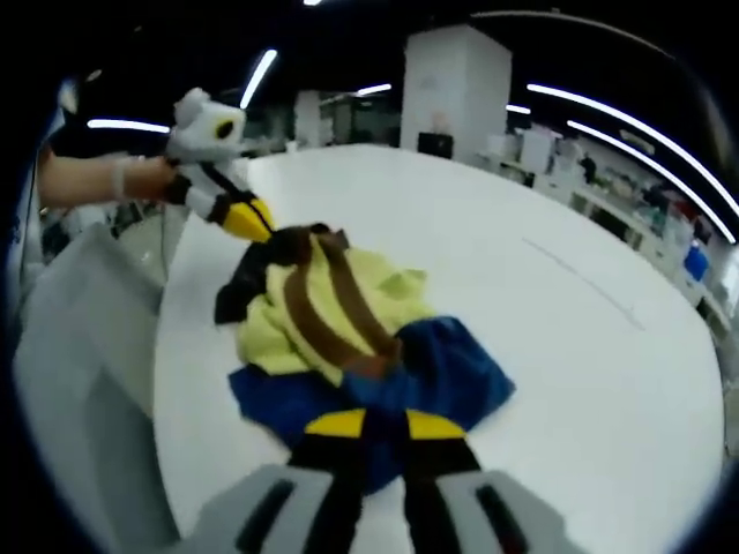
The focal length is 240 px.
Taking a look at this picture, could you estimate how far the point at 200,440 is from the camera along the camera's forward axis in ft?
0.39

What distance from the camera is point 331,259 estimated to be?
0.20 m

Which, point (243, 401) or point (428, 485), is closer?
point (428, 485)

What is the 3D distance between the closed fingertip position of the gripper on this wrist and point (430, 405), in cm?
1.9

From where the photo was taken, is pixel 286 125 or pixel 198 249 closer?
pixel 198 249

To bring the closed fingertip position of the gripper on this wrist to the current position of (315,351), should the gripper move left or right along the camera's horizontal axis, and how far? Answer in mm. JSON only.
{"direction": "left", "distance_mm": 53}

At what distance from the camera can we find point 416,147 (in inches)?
100.69

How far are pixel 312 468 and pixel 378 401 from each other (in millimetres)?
72

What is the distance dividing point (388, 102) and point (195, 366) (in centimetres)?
542.5

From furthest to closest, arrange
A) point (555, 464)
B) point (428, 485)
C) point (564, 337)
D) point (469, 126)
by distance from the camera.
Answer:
1. point (469, 126)
2. point (564, 337)
3. point (555, 464)
4. point (428, 485)

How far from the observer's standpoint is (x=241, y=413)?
0.463ft

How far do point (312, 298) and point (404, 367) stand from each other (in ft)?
0.27

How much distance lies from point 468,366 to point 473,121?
3004 mm

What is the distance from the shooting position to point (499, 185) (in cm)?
76.1

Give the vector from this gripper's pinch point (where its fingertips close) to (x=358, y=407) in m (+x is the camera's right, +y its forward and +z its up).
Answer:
(-0.024, 0.004, -0.008)

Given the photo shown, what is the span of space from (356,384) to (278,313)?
0.07 metres

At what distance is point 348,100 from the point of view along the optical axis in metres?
4.16

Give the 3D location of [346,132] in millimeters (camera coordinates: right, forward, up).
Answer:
(-768, 4640, 3916)

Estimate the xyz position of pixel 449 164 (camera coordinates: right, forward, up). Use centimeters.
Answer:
(33.6, 100.4, 65.3)

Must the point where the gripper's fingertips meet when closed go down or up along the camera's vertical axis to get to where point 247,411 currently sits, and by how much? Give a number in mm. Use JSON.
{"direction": "down", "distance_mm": 25}

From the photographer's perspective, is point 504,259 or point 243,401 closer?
point 243,401

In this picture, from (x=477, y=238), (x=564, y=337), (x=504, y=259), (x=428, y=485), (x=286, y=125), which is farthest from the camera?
(x=286, y=125)

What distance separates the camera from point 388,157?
104.5cm

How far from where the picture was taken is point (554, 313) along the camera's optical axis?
0.772 ft

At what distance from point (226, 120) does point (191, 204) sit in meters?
0.10

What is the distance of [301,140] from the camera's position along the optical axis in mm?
4500

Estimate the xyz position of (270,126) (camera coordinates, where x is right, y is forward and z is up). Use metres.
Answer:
(-2.430, 3.970, 3.869)
